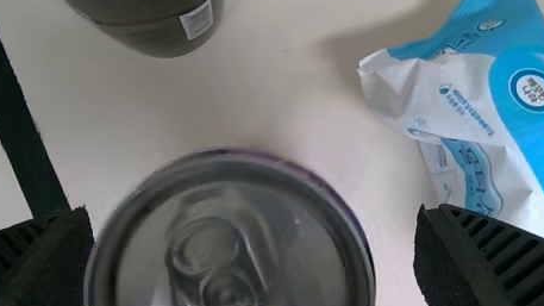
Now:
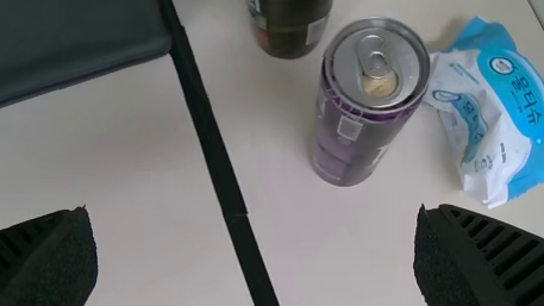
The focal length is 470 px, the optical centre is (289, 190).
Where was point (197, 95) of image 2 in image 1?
[18, 130]
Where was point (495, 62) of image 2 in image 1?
[522, 83]
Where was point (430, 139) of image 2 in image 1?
[403, 186]
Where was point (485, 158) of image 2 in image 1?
hidden
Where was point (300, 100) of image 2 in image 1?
[192, 129]
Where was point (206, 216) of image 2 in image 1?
out of view
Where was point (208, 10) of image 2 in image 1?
out of view
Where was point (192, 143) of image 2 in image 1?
[18, 214]
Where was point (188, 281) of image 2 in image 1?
out of view
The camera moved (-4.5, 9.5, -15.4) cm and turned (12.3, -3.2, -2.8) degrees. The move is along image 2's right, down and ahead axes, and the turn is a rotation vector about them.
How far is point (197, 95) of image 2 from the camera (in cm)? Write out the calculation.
Same point in image 1: (18, 130)
Lens distortion: small
Corrected for the turn = (18, 130) rotated by (-12.3, 3.2, 2.8) degrees = (54, 220)
Disparity in x = 54 − 197 = -143 px
Pixels from centre = 54 − 289 = -235 px
Depth = (focal length × move right − pixels from centre × move ahead) ÷ disparity = (470 × (-4.5) − (-235) × (-15.4)) ÷ (-143) = (-2115 − 3619) ÷ (-143) = -5734 ÷ (-143) = 40.1 cm
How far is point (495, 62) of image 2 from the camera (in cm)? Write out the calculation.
Same point in image 1: (522, 83)
Lens distortion: small
Corrected for the turn = (522, 83) rotated by (-12.3, 3.2, 2.8) degrees = (552, 196)
Disparity in y = 196 − 62 = 134 px
Pixels from centre = 196 − 190 = 6 px
Depth = (focal length × move down − pixels from centre × move ahead) ÷ disparity = (470 × 9.5 − 6 × (-15.4)) ÷ 134 = (4465 − (-92.4)) ÷ 134 = 4557.4 ÷ 134 = 34.0 cm
